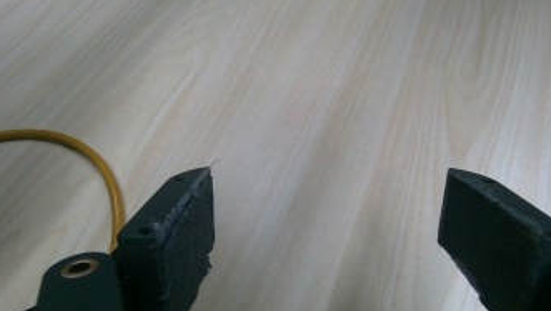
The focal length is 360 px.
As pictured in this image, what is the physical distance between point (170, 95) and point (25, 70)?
0.356ft

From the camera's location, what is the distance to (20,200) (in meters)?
0.191

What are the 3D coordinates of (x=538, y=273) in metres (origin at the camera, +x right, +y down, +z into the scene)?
(0.052, 0.023, 0.067)

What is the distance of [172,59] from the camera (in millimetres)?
236

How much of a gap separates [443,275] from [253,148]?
0.351ft

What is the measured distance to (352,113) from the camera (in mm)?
195

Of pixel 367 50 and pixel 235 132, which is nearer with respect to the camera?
pixel 235 132

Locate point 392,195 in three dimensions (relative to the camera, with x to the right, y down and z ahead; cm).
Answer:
(5.4, 1.9, 16.5)

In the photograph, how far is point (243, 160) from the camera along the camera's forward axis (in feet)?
0.613

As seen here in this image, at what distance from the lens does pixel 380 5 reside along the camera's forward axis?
242mm

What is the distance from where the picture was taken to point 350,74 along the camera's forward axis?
21.0 centimetres

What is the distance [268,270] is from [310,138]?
7.1 cm

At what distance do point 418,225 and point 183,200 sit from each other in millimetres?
112

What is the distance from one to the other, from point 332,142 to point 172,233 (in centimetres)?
12.4

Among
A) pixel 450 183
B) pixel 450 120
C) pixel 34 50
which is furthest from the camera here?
pixel 34 50

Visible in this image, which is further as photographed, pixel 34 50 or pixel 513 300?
pixel 34 50

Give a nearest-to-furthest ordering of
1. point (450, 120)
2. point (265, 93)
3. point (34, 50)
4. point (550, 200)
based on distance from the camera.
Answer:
point (550, 200), point (450, 120), point (265, 93), point (34, 50)

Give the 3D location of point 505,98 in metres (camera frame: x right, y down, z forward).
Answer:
(0.123, -0.030, 0.187)

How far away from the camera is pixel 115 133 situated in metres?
0.208

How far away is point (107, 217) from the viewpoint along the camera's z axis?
179mm

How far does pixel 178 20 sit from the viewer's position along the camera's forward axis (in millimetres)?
258

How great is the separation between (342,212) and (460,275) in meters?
0.055

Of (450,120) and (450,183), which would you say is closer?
(450,183)
